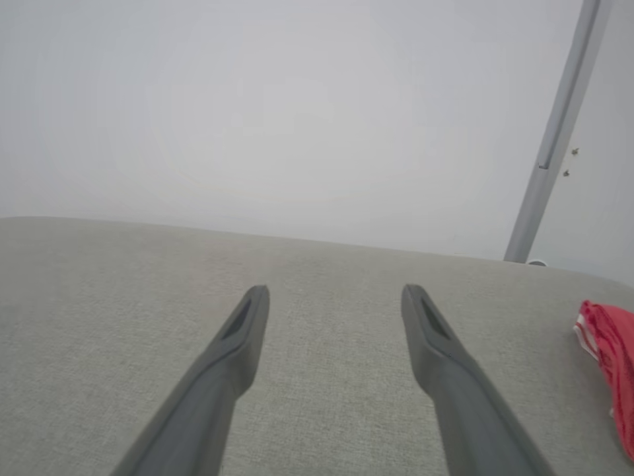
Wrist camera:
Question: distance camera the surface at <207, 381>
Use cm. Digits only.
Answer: 7

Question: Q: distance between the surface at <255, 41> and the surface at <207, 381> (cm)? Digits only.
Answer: 58

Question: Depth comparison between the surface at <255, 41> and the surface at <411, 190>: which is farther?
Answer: surface at <411, 190>

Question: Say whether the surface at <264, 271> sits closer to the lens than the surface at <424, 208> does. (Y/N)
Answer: Y

